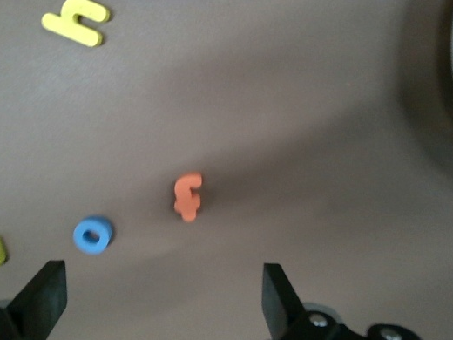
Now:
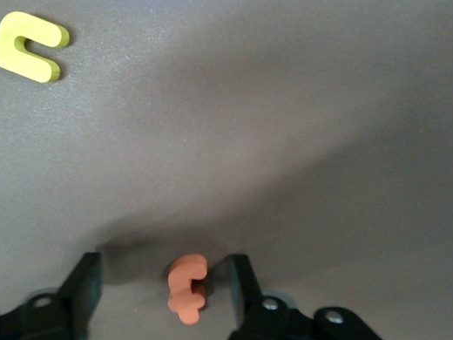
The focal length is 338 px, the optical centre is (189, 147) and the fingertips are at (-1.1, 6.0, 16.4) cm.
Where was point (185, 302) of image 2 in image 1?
[187, 205]
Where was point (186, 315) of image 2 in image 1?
[187, 214]
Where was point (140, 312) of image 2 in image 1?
[154, 214]
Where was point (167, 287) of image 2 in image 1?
[174, 194]
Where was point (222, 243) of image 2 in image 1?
[213, 164]
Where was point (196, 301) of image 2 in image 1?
[194, 204]
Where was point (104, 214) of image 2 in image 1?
[129, 141]
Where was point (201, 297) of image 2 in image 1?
[198, 201]
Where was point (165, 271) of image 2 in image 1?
[173, 183]
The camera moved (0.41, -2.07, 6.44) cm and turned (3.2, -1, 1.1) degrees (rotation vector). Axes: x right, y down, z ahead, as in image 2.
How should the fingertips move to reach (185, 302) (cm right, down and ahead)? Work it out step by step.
Match in image 1: (187, 205)
Lens distortion: small
With the camera's turn undone = (187, 205) rotated by (-3.2, 1, -1.1) degrees = (194, 225)
Shift in y = 225 - 302 = -77 px
Pixels from centre = 225 - 147 = 78 px
Depth = (focal length · move down - pixels from centre · move ahead) / shift = (338 · (-2.07) - 78 · 6.44) / (-77) = (-699.66 - 502.32) / (-77) = -1201.98 / (-77) = 15.6 cm
Right of the camera = (x - centre x) · depth / focal length = (185 - 189) · 15.6 / 338 = -0.2 cm
Down from the camera = (y - centre y) · depth / focal length = (302 - 147) · 15.6 / 338 = 7.2 cm
Offset = (right, down, depth) - fingertips = (-0.2, 7.2, 15.6) - (-1.1, 6.0, 16.4) = (0.9, 1.2, -0.8) cm
Between the fingers? maybe
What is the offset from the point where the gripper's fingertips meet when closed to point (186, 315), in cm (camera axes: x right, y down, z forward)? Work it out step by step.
Match in image 1: (187, 214)
Lens distortion: small
With the camera's turn undone = (187, 214) rotated by (-3.2, 1, -1.1) degrees = (194, 234)
Shift in y = 234 - 315 = -81 px
Pixels from centre = 234 - 147 = 87 px
Depth = (focal length · move down - pixels from centre · move ahead) / shift = (338 · (-2.07) - 87 · 6.44) / (-81) = (-699.66 - 560.28) / (-81) = -1259.94 / (-81) = 15.6 cm
Right of the camera = (x - centre x) · depth / focal length = (186 - 189) · 15.6 / 338 = -0.1 cm
Down from the camera = (y - centre y) · depth / focal length = (315 - 147) · 15.6 / 338 = 7.8 cm
Offset = (right, down, depth) - fingertips = (-0.1, 7.8, 15.6) - (-1.1, 6.0, 16.4) = (1.0, 1.8, -0.8) cm
Between the fingers? maybe
